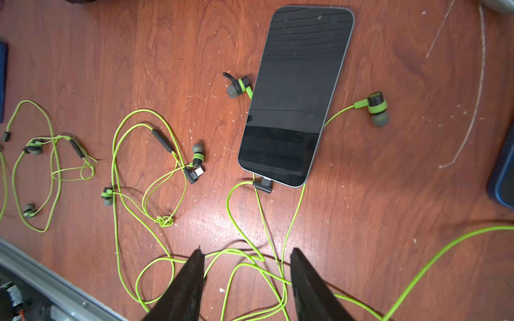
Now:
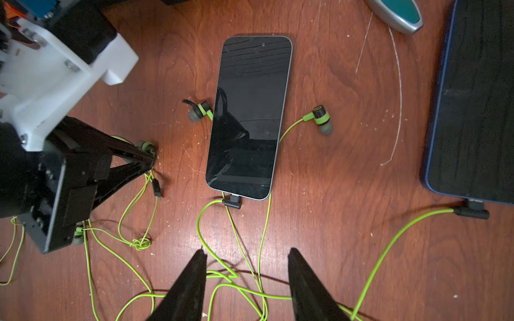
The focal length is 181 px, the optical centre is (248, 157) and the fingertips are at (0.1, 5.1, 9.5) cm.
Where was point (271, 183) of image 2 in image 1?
[309, 171]
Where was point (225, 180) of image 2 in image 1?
[258, 163]
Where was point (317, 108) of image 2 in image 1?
[373, 95]
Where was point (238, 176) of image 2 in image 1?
[273, 160]
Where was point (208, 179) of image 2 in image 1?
[241, 159]
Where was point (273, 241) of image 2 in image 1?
[301, 231]
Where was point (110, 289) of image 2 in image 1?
[134, 251]
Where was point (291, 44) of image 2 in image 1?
[353, 17]
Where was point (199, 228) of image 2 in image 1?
[227, 206]
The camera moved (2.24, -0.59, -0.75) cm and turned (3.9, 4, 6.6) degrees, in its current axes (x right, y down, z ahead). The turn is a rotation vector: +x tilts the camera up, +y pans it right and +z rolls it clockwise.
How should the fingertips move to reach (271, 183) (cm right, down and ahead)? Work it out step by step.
Match in image 1: (309, 171)
Lens distortion: small
Without the rotation = (309, 171) rotated by (-3.9, -4, -6.6) degrees = (297, 177)
Disparity in x = 297 - 271 = 26 px
Pixels from centre = 297 - 248 = 49 px
Depth = (focal length × move right - pixels from centre × move ahead) / disparity = (181 × 2.24 - 49 × (-0.75)) / 26 = (405.44 - (-36.75)) / 26 = 442.19 / 26 = 17.0 cm
Right of the camera = (x - centre x) × depth / focal length = (271 - 248) × 17.0 / 181 = 2.2 cm
Down from the camera = (y - centre y) × depth / focal length = (183 - 157) × 17.0 / 181 = 2.4 cm
From the fingertips = (right, down, depth) - fingertips = (2.2, 2.4, 17.0) - (0.1, 5.1, 9.5) = (2.1, -2.7, 7.5) cm
Between the fingers? no
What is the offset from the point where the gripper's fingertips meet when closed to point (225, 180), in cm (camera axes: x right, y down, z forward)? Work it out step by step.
Match in image 1: (258, 163)
Lens distortion: small
Without the rotation = (258, 163) rotated by (-3.9, -4, -6.6) degrees = (247, 175)
Disparity in x = 247 - 225 = 22 px
Pixels from centre = 247 - 248 = -1 px
Depth = (focal length × move right - pixels from centre × move ahead) / disparity = (181 × 2.24 - (-1) × (-0.75)) / 22 = (405.44 - 0.75) / 22 = 404.69 / 22 = 18.4 cm
Right of the camera = (x - centre x) × depth / focal length = (225 - 248) × 18.4 / 181 = -2.3 cm
Down from the camera = (y - centre y) × depth / focal length = (180 - 157) × 18.4 / 181 = 2.3 cm
From the fingertips = (right, down, depth) - fingertips = (-2.3, 2.3, 18.4) - (0.1, 5.1, 9.5) = (-2.4, -2.8, 8.9) cm
Between the fingers? no
